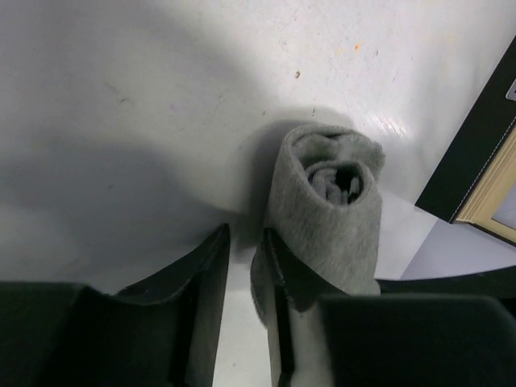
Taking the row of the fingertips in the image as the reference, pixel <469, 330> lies below it.
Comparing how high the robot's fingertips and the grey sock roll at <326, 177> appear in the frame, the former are lower.
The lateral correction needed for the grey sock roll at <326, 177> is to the right.
